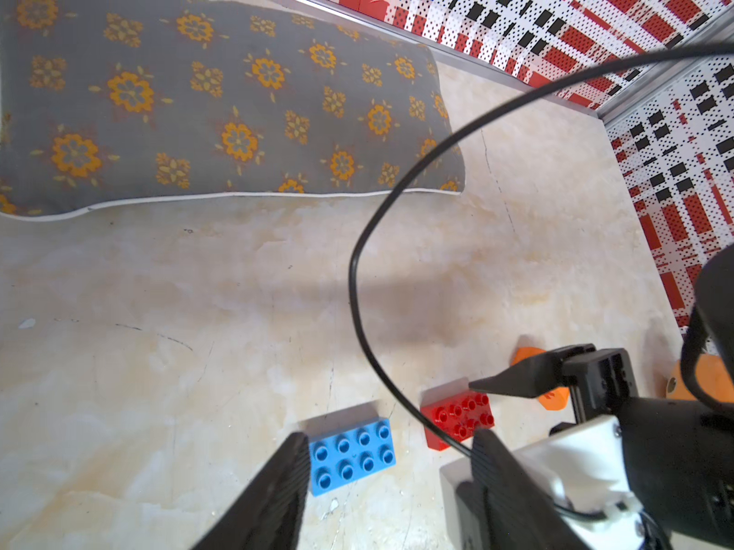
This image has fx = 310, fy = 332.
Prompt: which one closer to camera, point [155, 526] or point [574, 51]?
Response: Point [155, 526]

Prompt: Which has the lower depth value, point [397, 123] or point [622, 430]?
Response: Point [622, 430]

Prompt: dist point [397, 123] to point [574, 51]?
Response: Roughly 18.2 inches

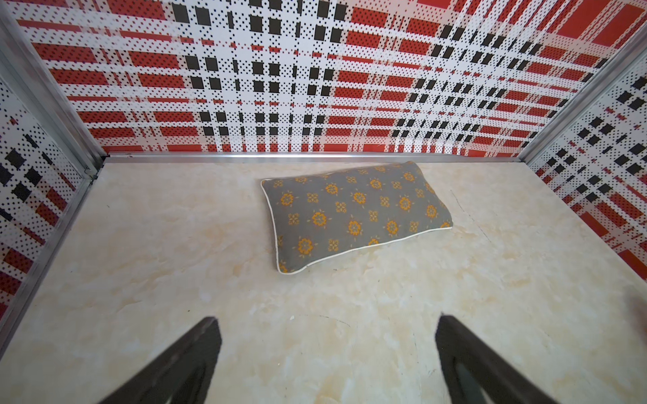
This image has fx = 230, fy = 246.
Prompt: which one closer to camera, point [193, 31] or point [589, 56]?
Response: Point [193, 31]

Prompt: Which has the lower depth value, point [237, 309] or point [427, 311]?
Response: Point [237, 309]

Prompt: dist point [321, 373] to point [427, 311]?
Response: Roughly 7.6 inches

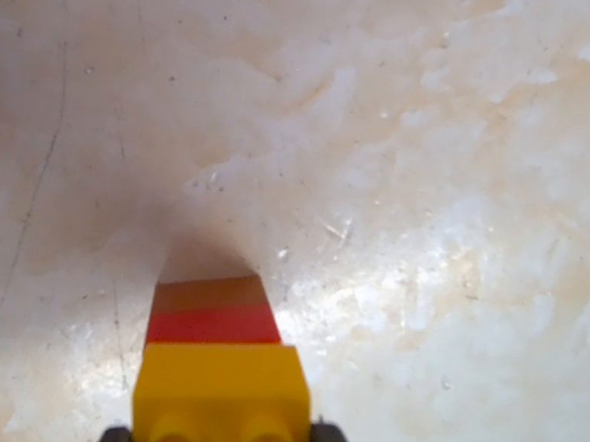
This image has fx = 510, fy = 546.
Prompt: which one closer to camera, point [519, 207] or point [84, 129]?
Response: Point [84, 129]

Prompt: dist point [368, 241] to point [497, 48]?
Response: Roughly 2.5 inches

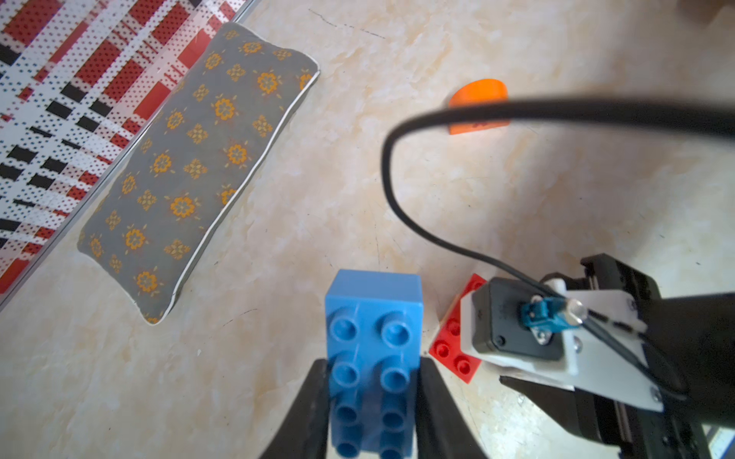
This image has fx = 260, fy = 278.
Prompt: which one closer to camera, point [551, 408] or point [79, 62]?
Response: Point [551, 408]

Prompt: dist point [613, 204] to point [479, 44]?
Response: Roughly 8.9 inches

